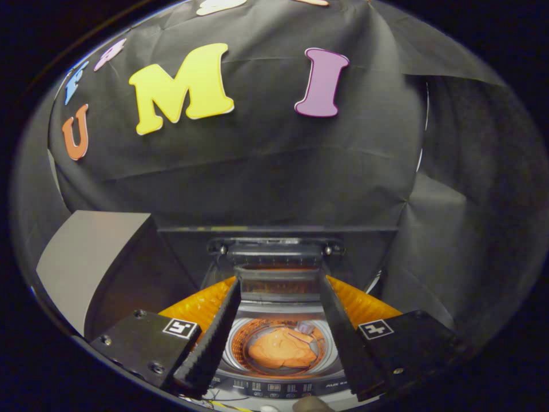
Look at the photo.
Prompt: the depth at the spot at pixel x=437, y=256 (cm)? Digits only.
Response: 38.3

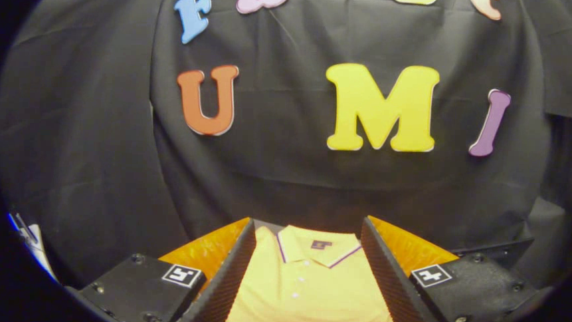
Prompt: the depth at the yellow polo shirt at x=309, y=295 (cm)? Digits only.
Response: 24.9

